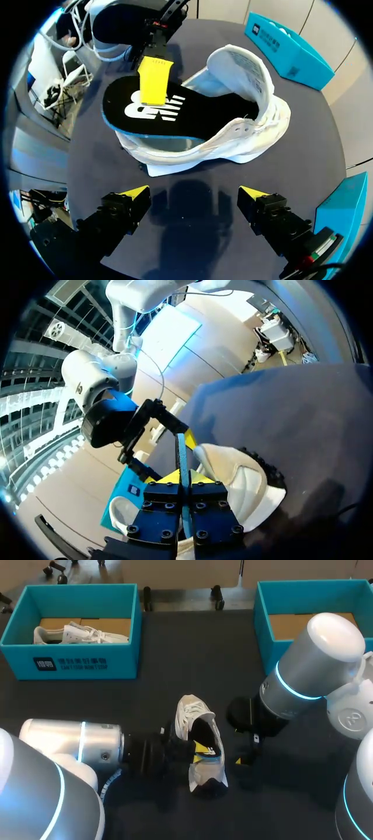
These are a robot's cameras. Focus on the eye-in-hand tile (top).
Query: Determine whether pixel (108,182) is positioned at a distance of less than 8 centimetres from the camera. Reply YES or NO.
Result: NO
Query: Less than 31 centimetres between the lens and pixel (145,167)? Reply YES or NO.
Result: YES
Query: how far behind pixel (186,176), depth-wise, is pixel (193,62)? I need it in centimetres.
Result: Close to 8.6 centimetres.
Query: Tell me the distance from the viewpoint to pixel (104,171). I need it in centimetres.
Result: Estimated at 19.0 centimetres.
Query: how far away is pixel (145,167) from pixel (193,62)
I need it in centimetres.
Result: Somewhere around 28.5 centimetres.
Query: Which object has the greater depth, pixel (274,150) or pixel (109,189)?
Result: Pixel (274,150) is farther.
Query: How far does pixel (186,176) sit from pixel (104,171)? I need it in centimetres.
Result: Estimated: 16.5 centimetres.
